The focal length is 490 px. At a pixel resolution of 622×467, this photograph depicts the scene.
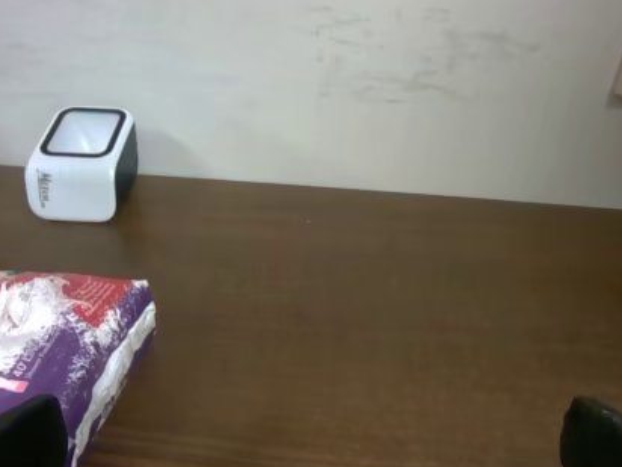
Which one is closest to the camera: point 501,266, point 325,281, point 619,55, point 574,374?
point 574,374

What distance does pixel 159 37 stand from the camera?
21.84 inches

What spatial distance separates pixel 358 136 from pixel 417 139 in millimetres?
72

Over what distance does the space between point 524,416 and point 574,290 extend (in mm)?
186

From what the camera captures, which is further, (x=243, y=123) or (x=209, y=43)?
(x=243, y=123)

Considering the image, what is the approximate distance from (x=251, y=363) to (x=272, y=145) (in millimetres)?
333

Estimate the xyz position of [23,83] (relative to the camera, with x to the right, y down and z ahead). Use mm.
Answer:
(-345, -180, 584)

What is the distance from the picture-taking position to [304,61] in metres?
0.561

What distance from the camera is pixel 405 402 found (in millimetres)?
320

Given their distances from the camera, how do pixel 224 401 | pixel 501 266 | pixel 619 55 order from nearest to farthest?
pixel 224 401 < pixel 501 266 < pixel 619 55

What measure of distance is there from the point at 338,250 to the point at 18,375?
0.309m

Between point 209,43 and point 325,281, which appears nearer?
point 325,281

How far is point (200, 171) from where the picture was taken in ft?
2.065

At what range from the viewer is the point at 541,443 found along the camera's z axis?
0.976 ft

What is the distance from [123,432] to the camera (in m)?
0.285

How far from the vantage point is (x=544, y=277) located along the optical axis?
47.3cm

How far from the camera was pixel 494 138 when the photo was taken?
59.6cm

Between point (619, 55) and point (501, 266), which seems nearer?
point (501, 266)

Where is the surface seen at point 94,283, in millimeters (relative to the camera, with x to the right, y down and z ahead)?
(-141, 32, 316)

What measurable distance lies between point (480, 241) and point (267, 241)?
0.230 meters

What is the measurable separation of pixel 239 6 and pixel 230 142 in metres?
0.155

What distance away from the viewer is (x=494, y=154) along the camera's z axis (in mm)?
605

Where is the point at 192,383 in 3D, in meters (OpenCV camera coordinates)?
(-0.079, 0.100, 0.323)
